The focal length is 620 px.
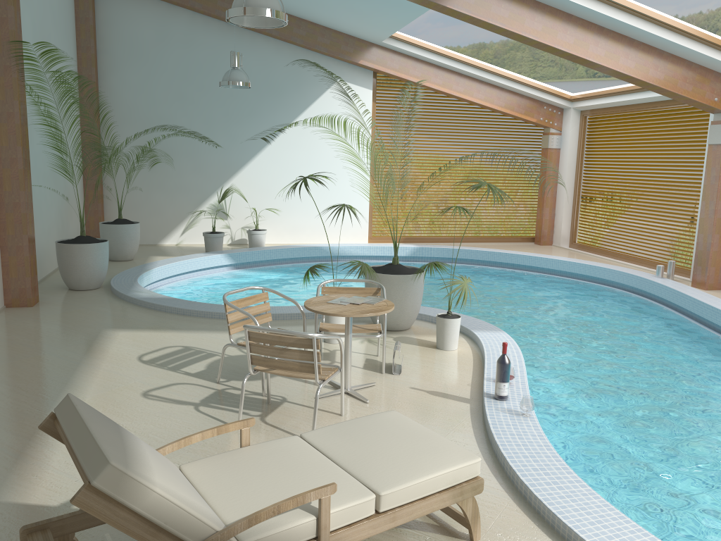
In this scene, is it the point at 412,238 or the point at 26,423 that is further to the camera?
the point at 412,238

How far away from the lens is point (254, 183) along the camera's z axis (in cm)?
1292

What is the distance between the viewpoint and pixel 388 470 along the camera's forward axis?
283 centimetres

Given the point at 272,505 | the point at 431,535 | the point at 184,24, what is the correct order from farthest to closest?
the point at 184,24, the point at 431,535, the point at 272,505

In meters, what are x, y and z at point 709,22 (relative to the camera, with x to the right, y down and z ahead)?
(9.09, -6.47, 16.28)

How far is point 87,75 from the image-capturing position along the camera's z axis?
11.6 metres

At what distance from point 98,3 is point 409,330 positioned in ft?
30.2

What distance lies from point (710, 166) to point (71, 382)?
29.9 feet

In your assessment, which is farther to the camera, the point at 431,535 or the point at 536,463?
the point at 536,463

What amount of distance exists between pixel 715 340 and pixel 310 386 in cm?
548

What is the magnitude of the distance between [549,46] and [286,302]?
16.6ft

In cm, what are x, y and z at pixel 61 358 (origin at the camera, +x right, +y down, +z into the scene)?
(-267, 79, 557)

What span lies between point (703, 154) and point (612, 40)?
133 inches

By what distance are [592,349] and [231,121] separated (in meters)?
8.51

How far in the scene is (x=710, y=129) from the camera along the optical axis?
9.39 meters

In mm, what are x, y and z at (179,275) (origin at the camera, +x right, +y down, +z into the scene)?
(-3063, 77, 10548)

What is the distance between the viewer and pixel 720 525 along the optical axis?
12.1 feet

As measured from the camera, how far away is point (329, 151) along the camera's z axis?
518 inches

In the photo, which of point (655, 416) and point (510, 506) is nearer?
point (510, 506)

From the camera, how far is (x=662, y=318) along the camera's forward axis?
876 cm

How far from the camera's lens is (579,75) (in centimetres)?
1825

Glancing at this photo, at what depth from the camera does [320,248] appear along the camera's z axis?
1264 cm

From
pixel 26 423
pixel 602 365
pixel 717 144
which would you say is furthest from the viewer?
pixel 717 144
